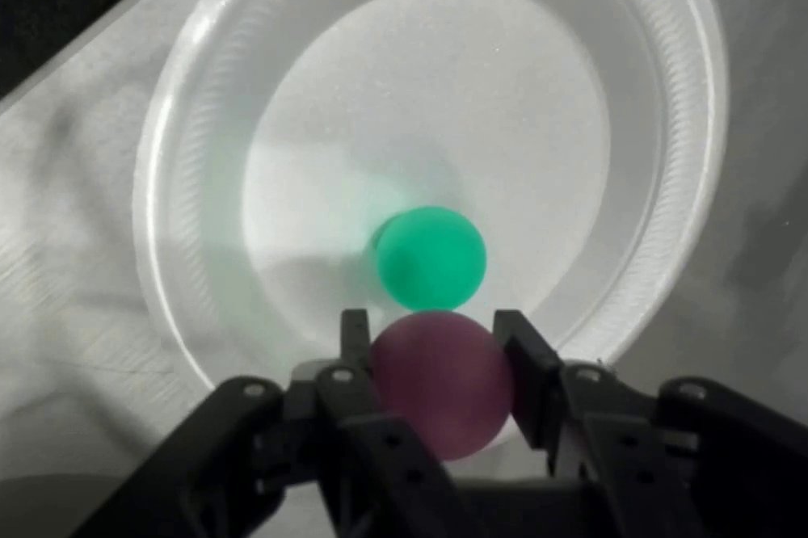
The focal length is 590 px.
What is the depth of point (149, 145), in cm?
17.7
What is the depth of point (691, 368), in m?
0.323
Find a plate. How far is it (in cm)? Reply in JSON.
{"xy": [445, 100], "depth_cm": 21.9}
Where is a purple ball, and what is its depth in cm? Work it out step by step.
Pixel: (443, 386)
Opposite edges: (390, 325), (500, 431)
Span in the image = √((500 - 390)² + (431 - 325)²) = 153 px
True span ≈ 3.8 cm
Distance from the camera = focal length · true span / span in the image = 590 · 3.8 / 153 = 14.7 cm
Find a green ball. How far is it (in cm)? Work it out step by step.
Pixel: (431, 258)
Opposite edges: (372, 258), (486, 258)
Span in the image = 486 - 372 = 114 px
True span ≈ 4.3 cm
Distance from the camera = focal length · true span / span in the image = 590 · 4.3 / 114 = 22.3 cm
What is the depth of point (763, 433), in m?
0.105
